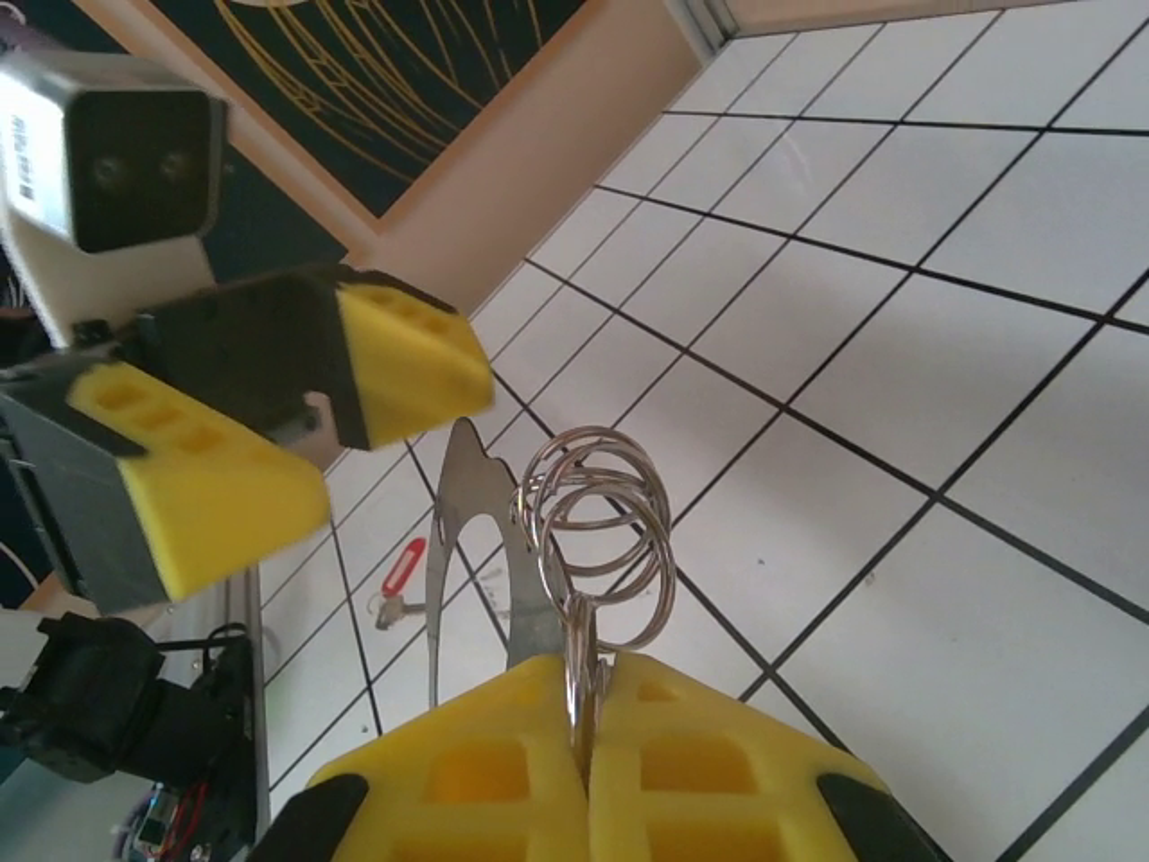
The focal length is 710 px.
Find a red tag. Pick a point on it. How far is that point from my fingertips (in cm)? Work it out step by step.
Where the fingertips would meet: pixel (589, 700), depth ≈ 9.3 cm
Red tag: pixel (397, 579), depth ≈ 51.8 cm
Ahead = object depth − fingertip depth = 51.8 − 9.3 = 42.5 cm
Right of the fingertips ≈ -13.1 cm
Down from the fingertips ≈ 6.8 cm
Straight-line distance = √(ahead² + right² + down²) = √(42.5² + (-13.1)² + 6.8²) = 45.0 cm
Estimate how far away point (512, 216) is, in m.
0.76
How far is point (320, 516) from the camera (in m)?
0.16
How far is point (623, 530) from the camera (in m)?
0.40
